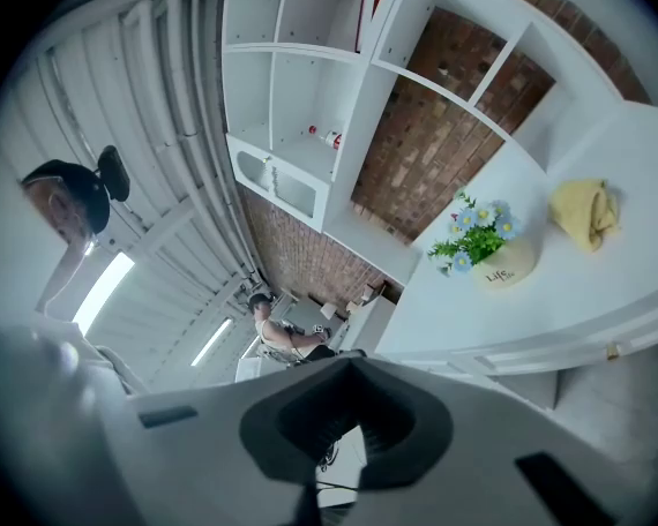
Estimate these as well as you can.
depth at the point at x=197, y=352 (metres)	2.77
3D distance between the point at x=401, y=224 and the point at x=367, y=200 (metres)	0.24
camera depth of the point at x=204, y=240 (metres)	2.24
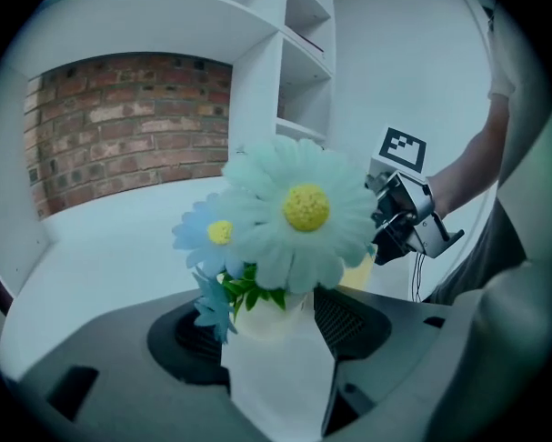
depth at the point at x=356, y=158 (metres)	0.41
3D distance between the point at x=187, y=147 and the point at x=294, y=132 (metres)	0.38
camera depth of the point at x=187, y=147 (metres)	0.41
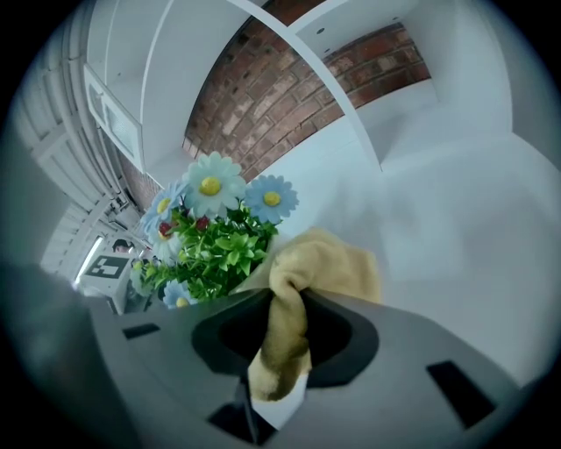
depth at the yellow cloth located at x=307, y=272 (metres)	0.10
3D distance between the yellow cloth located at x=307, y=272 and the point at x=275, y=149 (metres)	0.57
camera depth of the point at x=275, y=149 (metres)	0.54
